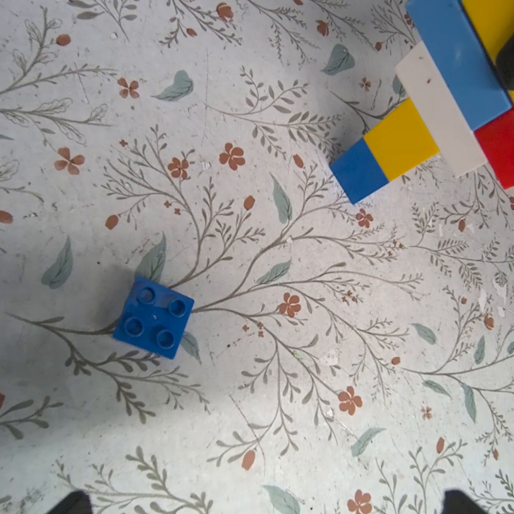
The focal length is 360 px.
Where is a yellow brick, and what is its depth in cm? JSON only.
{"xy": [401, 144], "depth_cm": 21.1}
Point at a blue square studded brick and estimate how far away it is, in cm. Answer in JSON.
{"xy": [154, 318], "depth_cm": 18.1}
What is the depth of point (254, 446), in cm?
21.5
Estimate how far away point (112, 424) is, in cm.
18.7
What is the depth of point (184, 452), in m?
0.199
